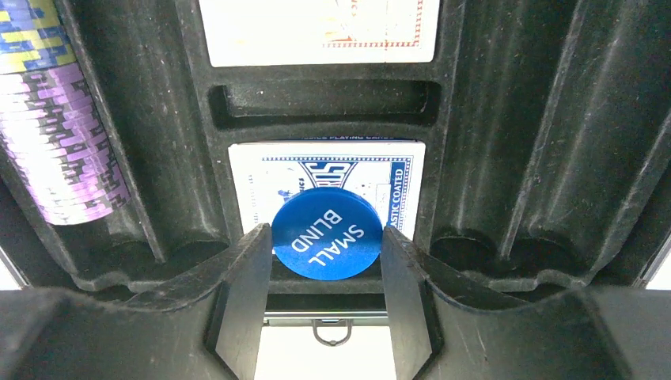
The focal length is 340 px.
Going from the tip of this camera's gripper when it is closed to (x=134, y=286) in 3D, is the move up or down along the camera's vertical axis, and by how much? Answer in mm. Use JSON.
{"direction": "down", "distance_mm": 35}

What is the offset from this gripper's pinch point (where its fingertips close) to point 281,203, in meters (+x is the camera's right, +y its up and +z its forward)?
(-0.023, 0.011, 0.024)

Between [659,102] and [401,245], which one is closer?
[401,245]

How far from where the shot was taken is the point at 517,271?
7.29 inches

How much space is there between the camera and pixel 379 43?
135 mm

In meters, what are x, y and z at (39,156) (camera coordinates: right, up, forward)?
(-0.121, 0.014, 0.140)

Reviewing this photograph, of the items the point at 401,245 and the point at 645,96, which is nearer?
the point at 401,245

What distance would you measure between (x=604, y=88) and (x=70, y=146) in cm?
24.1

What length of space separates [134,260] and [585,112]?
0.255 metres

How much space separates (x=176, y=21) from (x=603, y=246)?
9.14 inches

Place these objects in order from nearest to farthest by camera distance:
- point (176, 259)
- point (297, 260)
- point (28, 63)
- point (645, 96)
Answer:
1. point (297, 260)
2. point (28, 63)
3. point (645, 96)
4. point (176, 259)

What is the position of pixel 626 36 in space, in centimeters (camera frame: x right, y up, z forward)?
(12.7, 6.6, 14.7)

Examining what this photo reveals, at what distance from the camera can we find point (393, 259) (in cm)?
11.7

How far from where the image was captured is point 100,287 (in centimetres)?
19.1

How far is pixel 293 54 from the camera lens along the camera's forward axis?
0.450 ft

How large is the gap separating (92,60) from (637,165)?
0.241 meters

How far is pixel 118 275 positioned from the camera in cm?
19.2

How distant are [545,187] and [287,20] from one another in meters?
0.162

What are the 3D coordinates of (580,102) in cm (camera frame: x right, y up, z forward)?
(12.1, 4.2, 16.5)

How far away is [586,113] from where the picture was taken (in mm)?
168

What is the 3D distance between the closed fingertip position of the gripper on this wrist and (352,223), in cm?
1.3

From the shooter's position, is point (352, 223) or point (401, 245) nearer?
point (401, 245)

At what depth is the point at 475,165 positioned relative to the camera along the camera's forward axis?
0.183 meters

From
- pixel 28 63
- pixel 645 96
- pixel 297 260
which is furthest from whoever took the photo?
pixel 645 96

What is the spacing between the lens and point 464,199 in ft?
0.639

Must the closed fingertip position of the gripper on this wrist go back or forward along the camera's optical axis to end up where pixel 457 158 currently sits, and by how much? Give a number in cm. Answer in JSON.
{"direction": "forward", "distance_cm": 3.2}
